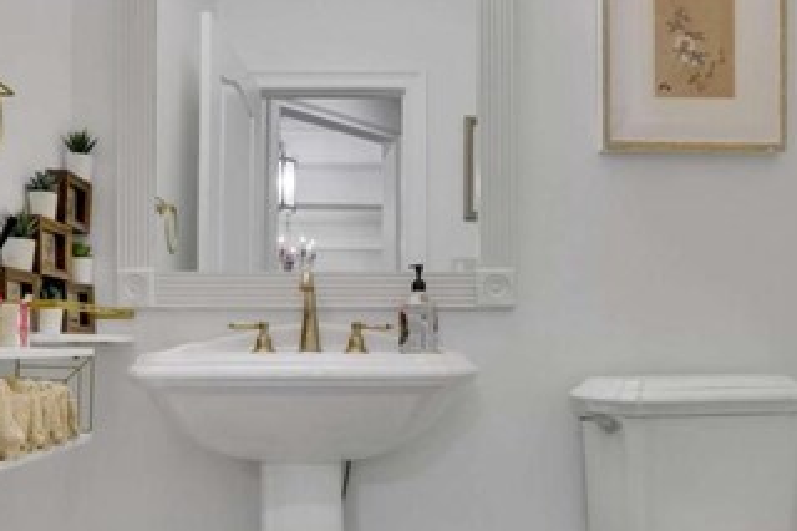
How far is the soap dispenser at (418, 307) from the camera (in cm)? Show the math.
Opposite edges: (418, 263), (417, 352)
Real span ≈ 19.8 cm
Span in pixels = sqrt((418 - 417)^2 + (352 - 263)^2) = 89 px
Focal length ≈ 720 px
Depth = focal length * real span / span in pixels = 720 * 19.8 / 89 = 160.2 cm
